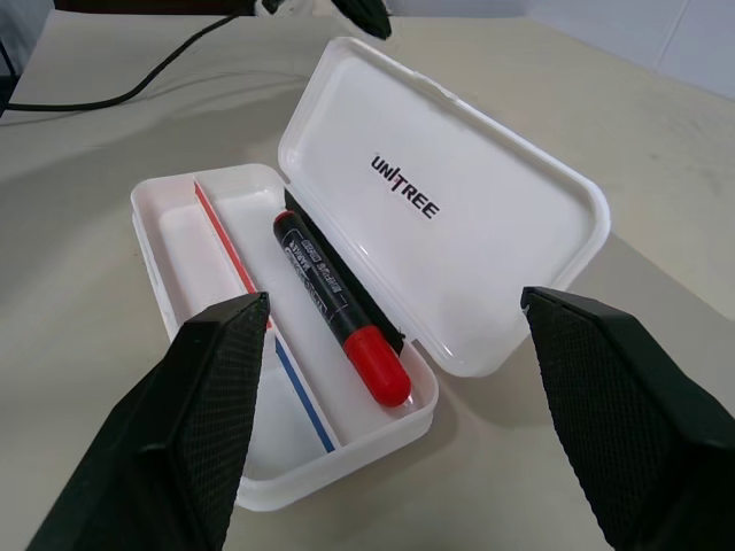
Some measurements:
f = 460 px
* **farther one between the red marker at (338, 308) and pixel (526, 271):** the red marker at (338, 308)
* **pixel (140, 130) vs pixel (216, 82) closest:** pixel (140, 130)
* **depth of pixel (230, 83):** 37.2 centimeters
